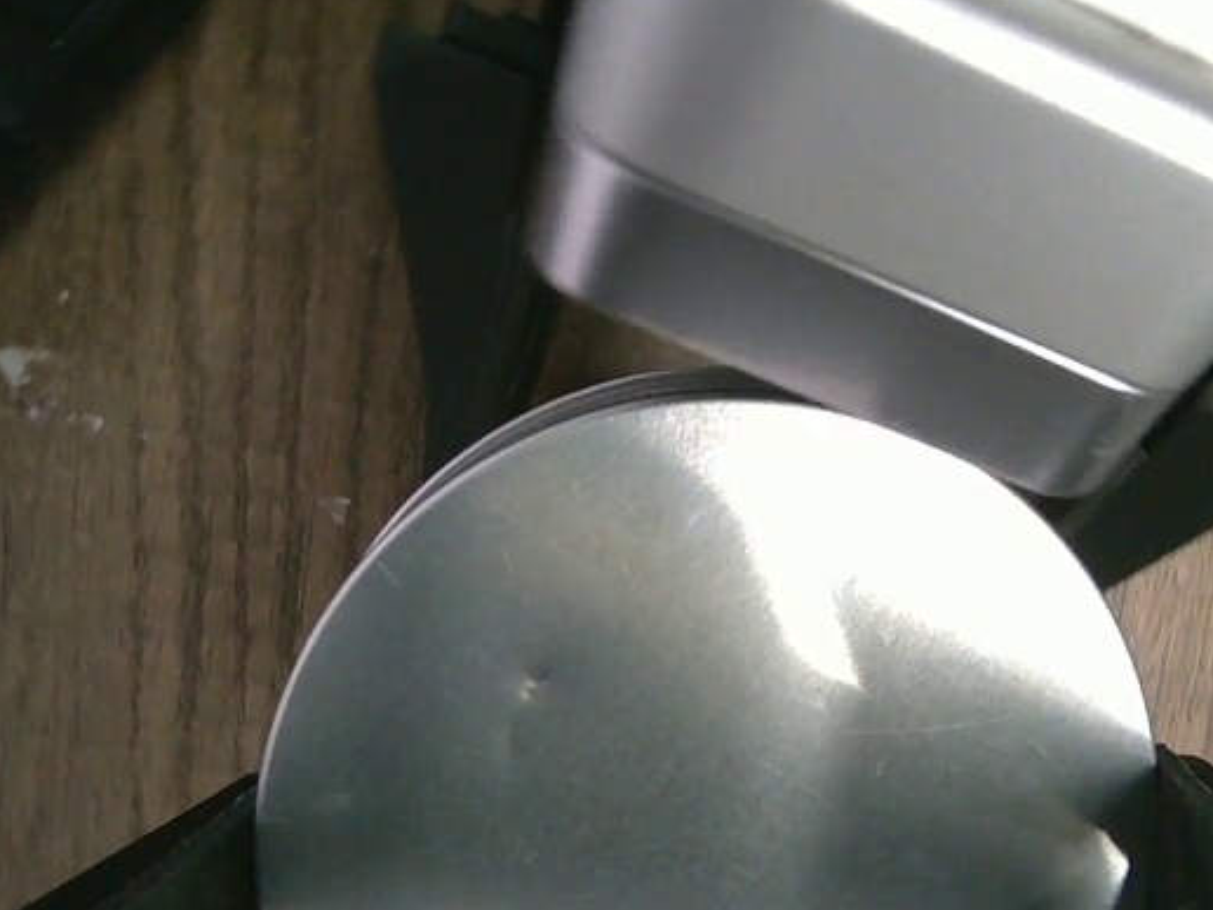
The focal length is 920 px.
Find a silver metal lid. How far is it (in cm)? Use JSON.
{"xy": [720, 718], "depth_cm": 8.2}
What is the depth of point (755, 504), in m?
0.08
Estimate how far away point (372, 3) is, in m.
0.17
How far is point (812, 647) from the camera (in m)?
0.08
